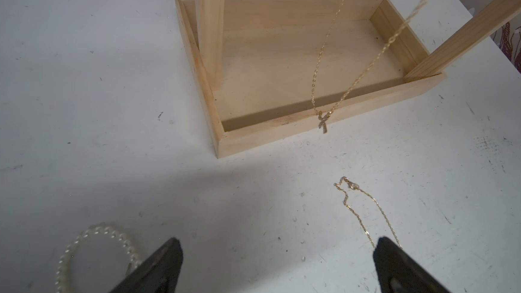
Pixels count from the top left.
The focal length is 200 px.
**Question:** How deep is the pale natural-wood jewelry display stand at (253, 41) relative to the fingertips, in the gripper's pointing direction (inches)? Number only.
**Answer:** 8.1

**Question:** Check: the pale natural-wood jewelry display stand lies to the left of the end effector? True or false?
**Answer:** True

**Question:** Up-down offset from the TCP line to the pale natural-wood jewelry display stand, per the wrist camera (inches)? Number only. Positive means down.
**Answer:** -2.7

